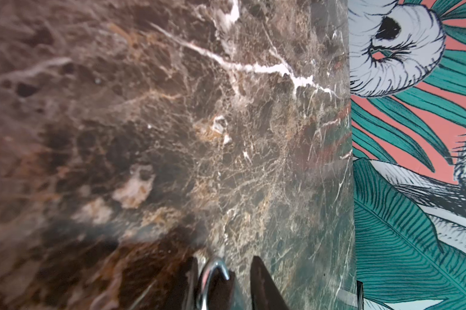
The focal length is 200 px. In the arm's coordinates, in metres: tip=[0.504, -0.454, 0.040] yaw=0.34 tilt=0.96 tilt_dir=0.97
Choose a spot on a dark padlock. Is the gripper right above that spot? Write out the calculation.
Dark padlock: at (221, 308)
Where the gripper would land: (201, 259)
Offset right in the image ~ 0.002 m
Offset up in the image ~ -0.019 m
Image right, in the arm's axes = (cos(yaw), sin(yaw)) = (cos(0.34), sin(0.34)) = (0.943, 0.333)
Image up, in the arm's axes = (-sin(yaw), cos(yaw)) = (-0.333, 0.943)
Move = offset right * image right + offset up * image up = 0.002 * (0.943, 0.333) + (-0.019) * (-0.333, 0.943) = (0.008, -0.017) m
Goal = tip + move = (0.504, -0.454) + (0.008, -0.017) = (0.512, -0.471) m
Length of the move = sqrt(0.008**2 + (-0.017)**2) = 0.019 m
Lined up (within 0.02 m)? 0.019 < 0.02, so yes
